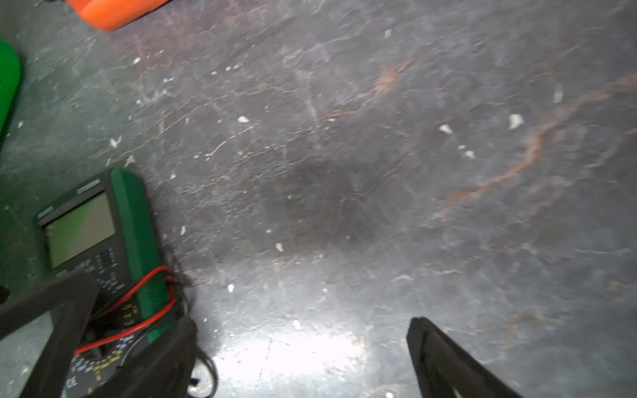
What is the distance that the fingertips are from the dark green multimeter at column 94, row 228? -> My estimate: 0.181 meters.
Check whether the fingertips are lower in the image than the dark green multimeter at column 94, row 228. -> Yes.
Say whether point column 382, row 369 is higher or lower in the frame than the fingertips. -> In the frame, point column 382, row 369 appears lower than the fingertips.
